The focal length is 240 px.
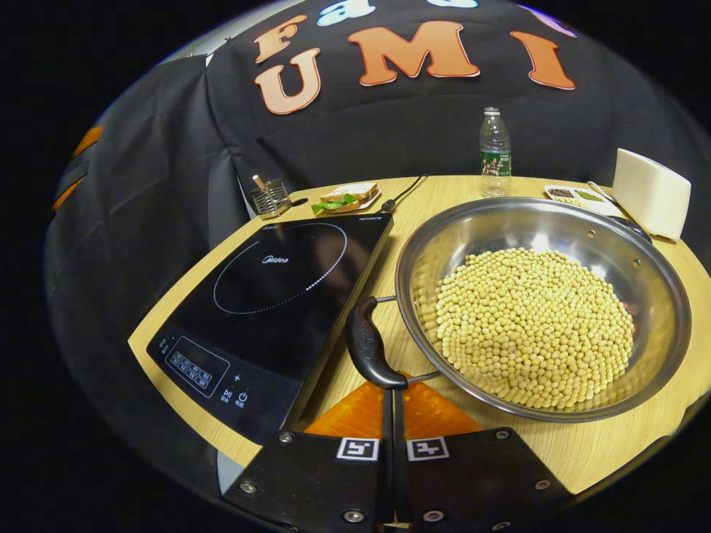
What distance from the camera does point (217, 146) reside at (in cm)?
72.2

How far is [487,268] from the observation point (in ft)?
0.742

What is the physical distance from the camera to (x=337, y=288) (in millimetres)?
215

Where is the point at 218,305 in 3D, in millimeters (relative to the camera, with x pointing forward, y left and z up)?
(241, 162, -49)

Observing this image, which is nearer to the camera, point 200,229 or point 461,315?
point 461,315

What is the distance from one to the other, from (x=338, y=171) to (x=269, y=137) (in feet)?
1.084

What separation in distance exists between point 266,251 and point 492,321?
295mm

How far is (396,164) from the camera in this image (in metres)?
0.683

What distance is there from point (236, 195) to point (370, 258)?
32.63 inches

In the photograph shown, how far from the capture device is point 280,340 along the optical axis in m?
0.178

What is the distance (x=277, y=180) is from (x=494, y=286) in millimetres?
577

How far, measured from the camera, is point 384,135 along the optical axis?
624 mm

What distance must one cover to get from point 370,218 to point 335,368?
0.734 ft

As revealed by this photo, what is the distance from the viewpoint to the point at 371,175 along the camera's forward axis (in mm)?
740

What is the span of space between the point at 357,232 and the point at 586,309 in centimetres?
28.1

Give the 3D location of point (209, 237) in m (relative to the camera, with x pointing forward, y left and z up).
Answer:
(0.768, 0.561, 0.126)

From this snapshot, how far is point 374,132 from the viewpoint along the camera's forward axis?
0.628 m

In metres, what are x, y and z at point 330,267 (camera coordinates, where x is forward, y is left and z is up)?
(0.245, 0.026, -0.001)

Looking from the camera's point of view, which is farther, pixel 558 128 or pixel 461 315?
pixel 558 128

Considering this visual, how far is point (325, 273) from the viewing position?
23.8 cm

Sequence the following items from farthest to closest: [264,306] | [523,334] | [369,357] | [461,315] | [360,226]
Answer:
[360,226]
[264,306]
[461,315]
[523,334]
[369,357]

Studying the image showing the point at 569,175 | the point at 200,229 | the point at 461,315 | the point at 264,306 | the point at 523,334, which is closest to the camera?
the point at 523,334

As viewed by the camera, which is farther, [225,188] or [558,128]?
[225,188]
